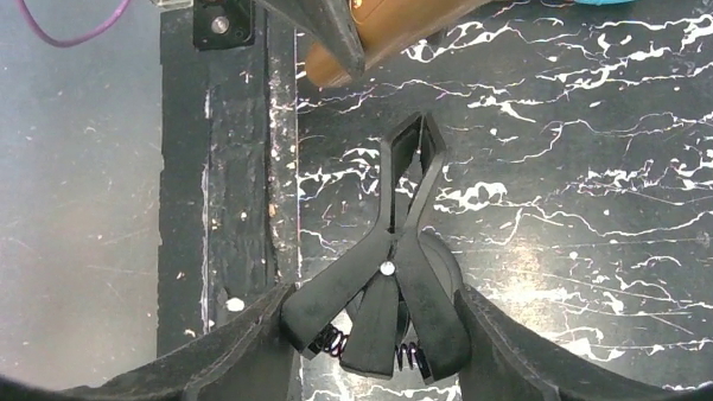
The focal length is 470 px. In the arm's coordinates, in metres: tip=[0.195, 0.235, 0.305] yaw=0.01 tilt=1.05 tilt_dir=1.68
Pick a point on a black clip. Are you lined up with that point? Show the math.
Black clip: pixel (388, 271)
Going straight down, the gripper lands at: (375, 296)
Offset right in the picture ≈ 0.005 m
Offset up in the picture ≈ 0.008 m
Picture right, in the arm's axes = (cos(yaw), sin(yaw)) = (cos(0.01), sin(0.01)) = (1.000, 0.010)
Picture up, in the arm's axes = (-sin(yaw), cos(yaw)) = (-0.010, 1.000)
Move = offset right × picture right + offset up × picture up = 0.005 × (1.000, 0.010) + 0.008 × (-0.010, 1.000) = (0.005, 0.008) m
Goal = tip + move = (0.195, 0.235) + (0.005, 0.008) = (0.200, 0.243) m
Length of the move = √(0.005² + 0.008²) = 0.009 m
Lined up (within 0.02 m)? 0.009 < 0.02, so yes
